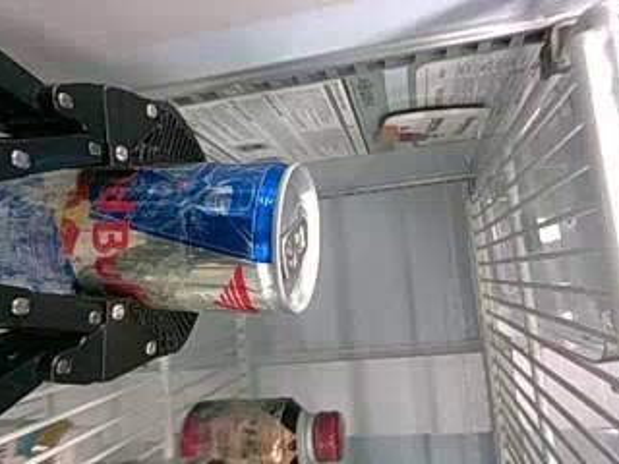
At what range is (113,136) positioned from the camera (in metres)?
0.13

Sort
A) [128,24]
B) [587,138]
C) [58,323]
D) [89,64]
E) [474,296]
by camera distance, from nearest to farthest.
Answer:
[58,323] → [587,138] → [128,24] → [89,64] → [474,296]

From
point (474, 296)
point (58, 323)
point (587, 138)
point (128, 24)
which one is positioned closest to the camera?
point (58, 323)

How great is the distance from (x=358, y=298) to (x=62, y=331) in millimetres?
402

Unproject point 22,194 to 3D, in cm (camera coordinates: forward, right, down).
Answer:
(14.6, -9.6, -1.3)

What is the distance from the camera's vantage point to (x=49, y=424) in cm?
23.6

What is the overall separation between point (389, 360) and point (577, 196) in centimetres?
32.8

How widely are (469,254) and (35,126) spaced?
1.420 feet

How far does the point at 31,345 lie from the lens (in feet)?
0.39

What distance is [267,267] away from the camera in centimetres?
12.4

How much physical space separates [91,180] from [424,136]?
225mm

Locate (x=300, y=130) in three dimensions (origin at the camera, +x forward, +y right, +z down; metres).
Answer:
(0.281, -0.005, -0.068)

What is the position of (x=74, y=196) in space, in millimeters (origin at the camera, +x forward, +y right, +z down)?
(141, -76, -12)

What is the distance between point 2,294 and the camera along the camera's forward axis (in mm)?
98

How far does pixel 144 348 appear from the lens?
14.6 cm

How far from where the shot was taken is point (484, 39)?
0.580ft

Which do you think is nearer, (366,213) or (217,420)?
(217,420)

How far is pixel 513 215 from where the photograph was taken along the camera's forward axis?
284 millimetres

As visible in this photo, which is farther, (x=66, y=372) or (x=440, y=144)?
(x=440, y=144)

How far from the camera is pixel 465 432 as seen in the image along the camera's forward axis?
0.44m

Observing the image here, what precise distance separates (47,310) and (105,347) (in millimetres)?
25

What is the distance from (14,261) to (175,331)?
0.190ft
